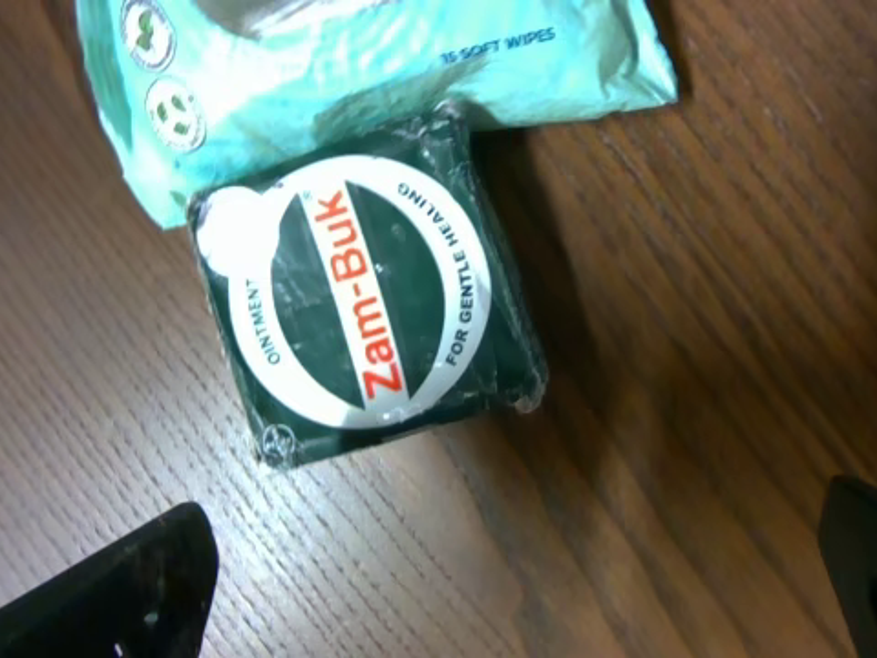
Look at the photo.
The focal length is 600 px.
- lateral offset of the green packet @ (355, 256) from the gripper fingers?
- Just about 30 millimeters to the left.
- In the gripper frame, how far must I translate up or down so I'm aligned with the teal packet @ (238, 83)?
- About 67 millimeters up.
- Relative to the TCP, is the teal packet @ (238, 83) off to the right? Reply YES or NO.
- NO
- Should the gripper go up or down in the onboard camera view so it's aimed squarely at the green packet @ (355, 256)?
- Up, in the camera frame.
- How far is it, along the gripper's heading, from the fingertips to the teal packet @ (238, 83)?
- 49 millimeters.
